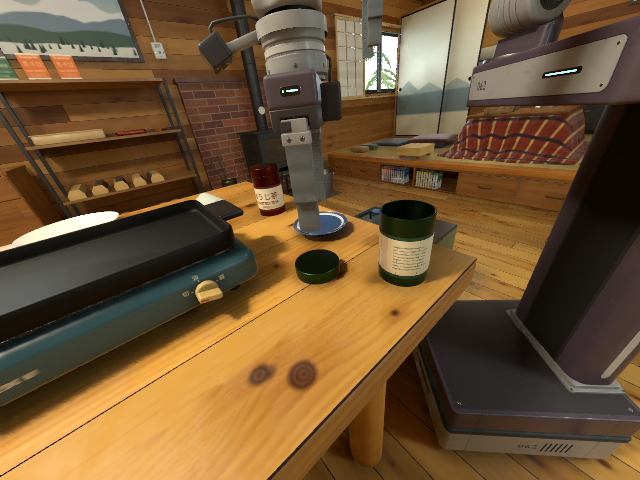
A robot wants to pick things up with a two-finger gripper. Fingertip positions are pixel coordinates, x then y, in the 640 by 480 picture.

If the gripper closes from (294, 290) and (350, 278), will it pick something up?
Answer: No

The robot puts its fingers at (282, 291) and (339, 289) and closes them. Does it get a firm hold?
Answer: No

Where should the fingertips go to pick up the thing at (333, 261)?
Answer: [[291, 272], [344, 265]]

